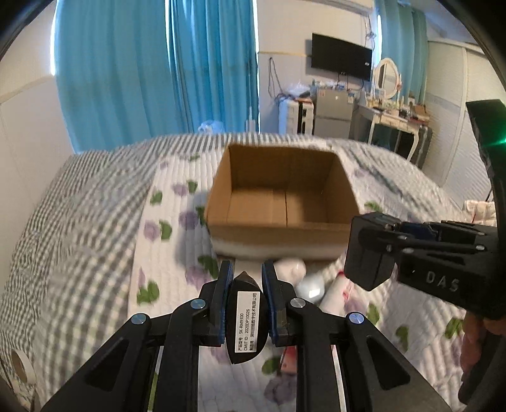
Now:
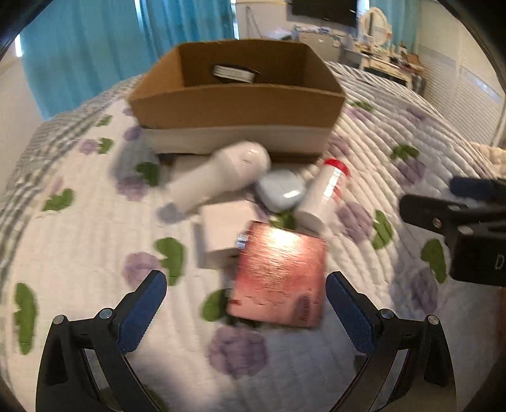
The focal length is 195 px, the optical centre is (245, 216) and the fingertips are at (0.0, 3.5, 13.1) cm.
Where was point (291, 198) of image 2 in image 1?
[315, 297]
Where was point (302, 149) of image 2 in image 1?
[325, 257]
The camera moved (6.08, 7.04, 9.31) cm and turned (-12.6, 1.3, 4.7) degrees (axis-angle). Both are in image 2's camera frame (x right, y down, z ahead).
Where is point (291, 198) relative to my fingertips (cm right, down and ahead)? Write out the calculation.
Same point in image 1: (315, 297)
Lens distortion: too large to triangulate
Depth by eye ≈ 19.1 cm
Right of the camera ≈ 4.7 cm
Down from the camera ≈ -1.8 cm
Offset = (right, down, depth) − fingertips = (4.7, -1.8, 19.1) − (0.0, 3.5, 13.1) = (4.7, -5.3, 6.0) cm
Would the fingertips close on that exact spot? no
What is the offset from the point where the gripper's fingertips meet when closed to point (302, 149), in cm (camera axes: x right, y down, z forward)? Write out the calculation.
Same point in image 1: (325, 257)
Lens distortion: too large to triangulate
Depth by eye ≈ 20.8 cm
Right of the camera ≈ 6.6 cm
Down from the camera ≈ -7.7 cm
Offset = (right, down, depth) − fingertips = (6.6, -7.7, 20.8) − (0.0, 3.5, 13.1) = (6.6, -11.2, 7.7) cm
Would the fingertips close on that exact spot? no
